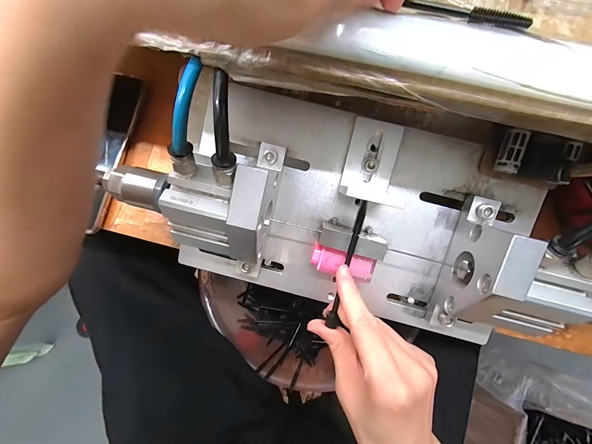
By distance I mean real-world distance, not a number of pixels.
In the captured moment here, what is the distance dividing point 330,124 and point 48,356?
1241 millimetres

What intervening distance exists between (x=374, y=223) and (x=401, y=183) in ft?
0.127

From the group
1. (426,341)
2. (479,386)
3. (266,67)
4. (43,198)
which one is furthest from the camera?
(479,386)

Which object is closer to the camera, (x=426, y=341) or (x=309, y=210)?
(x=309, y=210)

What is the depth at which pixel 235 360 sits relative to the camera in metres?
0.400

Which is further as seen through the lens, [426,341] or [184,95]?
[426,341]

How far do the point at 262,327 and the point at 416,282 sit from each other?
313 mm

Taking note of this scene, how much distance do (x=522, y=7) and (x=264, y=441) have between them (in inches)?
16.67

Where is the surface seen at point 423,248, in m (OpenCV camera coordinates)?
(0.105, 0.022, 0.237)

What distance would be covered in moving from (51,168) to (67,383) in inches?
39.56

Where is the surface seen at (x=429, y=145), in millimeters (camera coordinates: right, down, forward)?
(104, -59, 225)

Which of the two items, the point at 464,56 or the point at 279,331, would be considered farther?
the point at 279,331

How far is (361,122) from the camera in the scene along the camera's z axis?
22.0 cm

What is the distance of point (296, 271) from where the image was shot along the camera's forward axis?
0.250m

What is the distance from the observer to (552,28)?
14.3 centimetres

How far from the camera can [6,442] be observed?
0.715m

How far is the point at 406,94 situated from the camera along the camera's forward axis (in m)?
0.149

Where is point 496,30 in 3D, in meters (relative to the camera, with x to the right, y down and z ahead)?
(0.093, -0.089, 0.134)

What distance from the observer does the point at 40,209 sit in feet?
0.430

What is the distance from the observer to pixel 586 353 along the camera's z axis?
10.03 inches

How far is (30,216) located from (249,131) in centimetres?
15.1

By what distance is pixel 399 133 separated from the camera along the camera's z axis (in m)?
0.220

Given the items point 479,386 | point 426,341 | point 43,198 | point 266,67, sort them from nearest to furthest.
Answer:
point 43,198 → point 266,67 → point 426,341 → point 479,386
